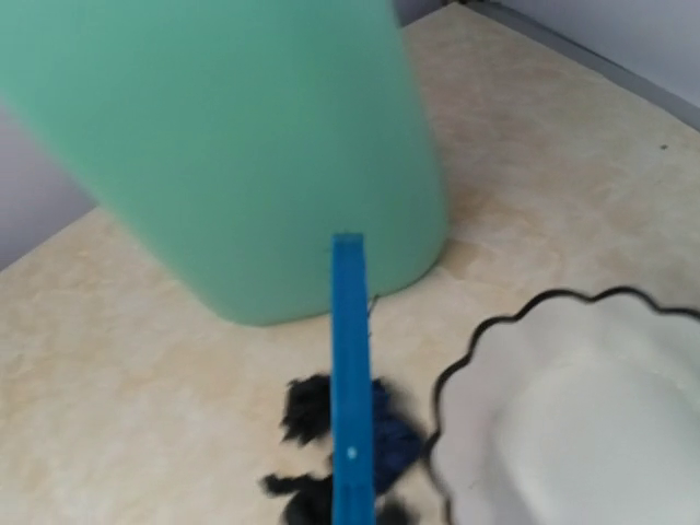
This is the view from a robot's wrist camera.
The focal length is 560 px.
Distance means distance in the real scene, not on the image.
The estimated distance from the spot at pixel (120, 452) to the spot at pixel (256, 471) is four inches.
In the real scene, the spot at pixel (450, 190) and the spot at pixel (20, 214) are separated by twenty inches, point to point.
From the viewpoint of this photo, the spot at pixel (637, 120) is fourteen inches away.
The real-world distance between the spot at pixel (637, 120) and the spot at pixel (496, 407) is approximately ten inches.
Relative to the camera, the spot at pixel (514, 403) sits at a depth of ten inches.
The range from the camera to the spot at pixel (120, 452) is fourteen inches.
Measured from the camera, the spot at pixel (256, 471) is twelve inches away.
